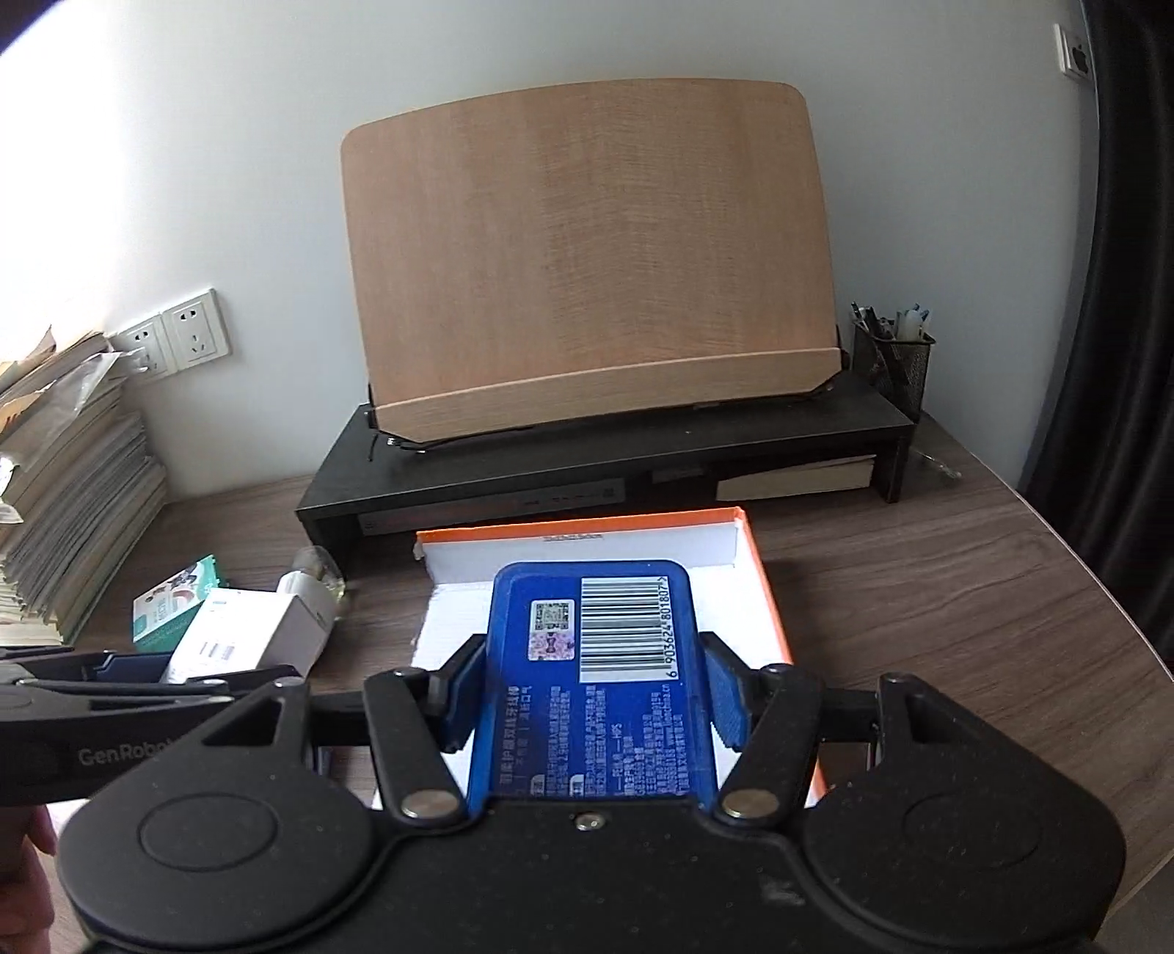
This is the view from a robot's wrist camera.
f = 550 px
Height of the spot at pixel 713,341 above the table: 12.6 centimeters
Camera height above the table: 27.1 centimeters
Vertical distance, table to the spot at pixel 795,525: 0.0 centimeters
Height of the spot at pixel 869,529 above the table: 0.0 centimeters
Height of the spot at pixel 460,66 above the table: 40.0 centimeters
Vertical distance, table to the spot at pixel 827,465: 3.1 centimeters
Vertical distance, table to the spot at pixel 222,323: 20.2 centimeters
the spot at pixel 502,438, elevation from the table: 7.5 centimeters
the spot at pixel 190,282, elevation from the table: 26.4 centimeters
